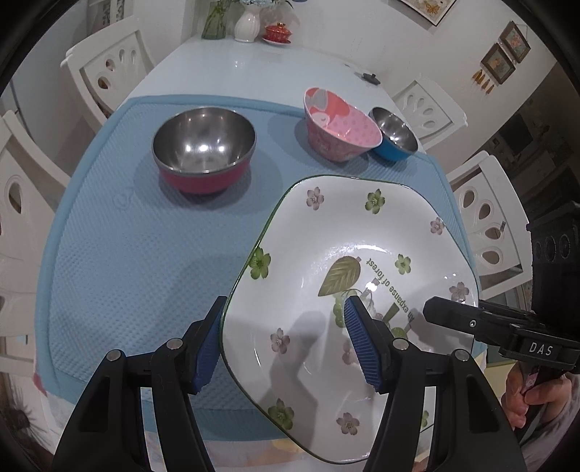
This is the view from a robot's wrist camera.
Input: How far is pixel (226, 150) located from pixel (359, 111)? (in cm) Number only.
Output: 22.4
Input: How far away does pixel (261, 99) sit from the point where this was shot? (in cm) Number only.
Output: 34.0
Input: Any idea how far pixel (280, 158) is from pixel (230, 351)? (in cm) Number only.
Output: 24.8
